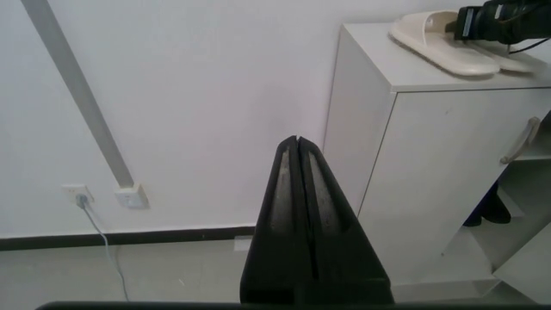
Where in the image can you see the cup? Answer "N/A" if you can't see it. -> N/A
Is the surface at (45, 157) more than 100 cm from where the picture was taken? Return a boolean. -> False
Tell me the distance from the viewpoint to the surface at (59, 278). (in cm) Answer in a sentence. -> By my estimate, the surface at (59, 278) is 85.3 cm from the camera.
Camera-to-cabinet near (430, 164) range? (in cm) Tell me briefly. Answer "N/A" if you can't see it. -> The depth of the cabinet near (430, 164) is 41.6 cm.
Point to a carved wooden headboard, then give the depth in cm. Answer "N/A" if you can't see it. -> N/A
